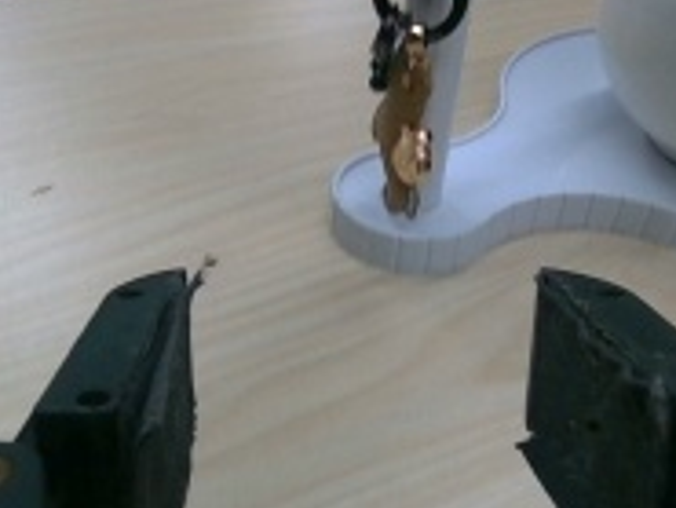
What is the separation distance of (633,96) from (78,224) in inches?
8.12

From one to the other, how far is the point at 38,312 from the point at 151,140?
4.20 inches

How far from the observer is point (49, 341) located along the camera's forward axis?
23.6 centimetres

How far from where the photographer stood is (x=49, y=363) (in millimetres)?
230

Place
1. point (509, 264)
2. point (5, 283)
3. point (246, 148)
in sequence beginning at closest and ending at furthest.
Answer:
point (5, 283), point (509, 264), point (246, 148)

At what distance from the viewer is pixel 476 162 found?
30.5cm

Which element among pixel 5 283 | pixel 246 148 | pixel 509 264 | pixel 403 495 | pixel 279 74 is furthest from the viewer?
pixel 279 74

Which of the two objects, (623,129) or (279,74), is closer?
(623,129)

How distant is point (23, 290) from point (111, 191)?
0.06 metres

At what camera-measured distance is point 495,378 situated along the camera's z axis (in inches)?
9.45

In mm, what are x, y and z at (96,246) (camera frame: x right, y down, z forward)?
(-84, -3, 273)

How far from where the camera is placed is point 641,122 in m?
0.30

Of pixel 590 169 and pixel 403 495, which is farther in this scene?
pixel 590 169

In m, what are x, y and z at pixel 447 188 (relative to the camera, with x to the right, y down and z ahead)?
(0.039, -0.024, 0.291)

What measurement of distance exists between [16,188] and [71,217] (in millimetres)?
30

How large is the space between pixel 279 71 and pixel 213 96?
0.04 metres

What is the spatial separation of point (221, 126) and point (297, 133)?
0.03 meters

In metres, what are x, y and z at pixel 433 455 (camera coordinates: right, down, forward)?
(0.026, 0.055, 0.217)

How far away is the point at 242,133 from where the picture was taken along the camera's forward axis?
0.34 meters

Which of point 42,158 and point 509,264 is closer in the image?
point 509,264

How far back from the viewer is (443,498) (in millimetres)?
206

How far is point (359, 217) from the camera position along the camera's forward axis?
274 millimetres

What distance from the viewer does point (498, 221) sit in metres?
0.28
